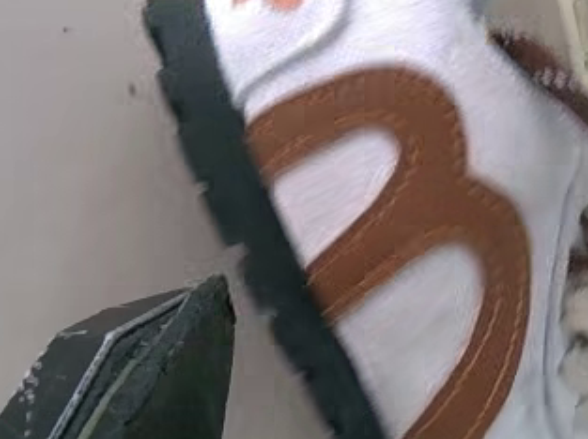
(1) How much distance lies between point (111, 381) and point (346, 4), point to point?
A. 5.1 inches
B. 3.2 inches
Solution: B. 3.2 inches
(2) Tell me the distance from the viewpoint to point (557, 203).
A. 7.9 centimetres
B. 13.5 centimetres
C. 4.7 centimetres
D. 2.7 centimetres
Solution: B. 13.5 centimetres
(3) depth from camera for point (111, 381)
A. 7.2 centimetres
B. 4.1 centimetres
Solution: A. 7.2 centimetres
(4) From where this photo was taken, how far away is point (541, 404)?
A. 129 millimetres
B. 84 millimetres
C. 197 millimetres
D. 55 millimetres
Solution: A. 129 millimetres
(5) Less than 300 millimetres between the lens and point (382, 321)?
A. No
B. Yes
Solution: B. Yes
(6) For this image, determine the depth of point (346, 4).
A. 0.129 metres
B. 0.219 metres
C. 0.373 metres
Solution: A. 0.129 metres
